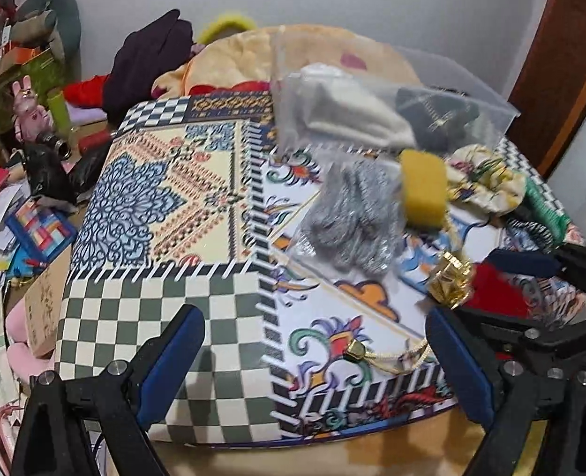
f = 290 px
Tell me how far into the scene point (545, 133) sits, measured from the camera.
Around 54.5 in.
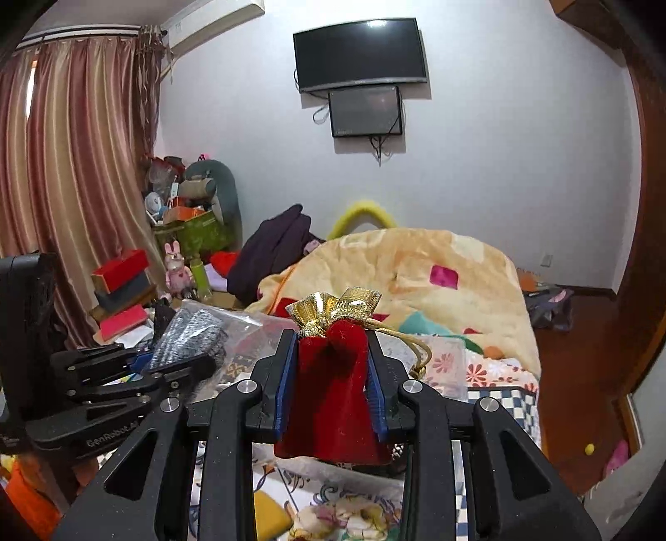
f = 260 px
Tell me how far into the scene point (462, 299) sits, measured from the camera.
Around 22.8 in.
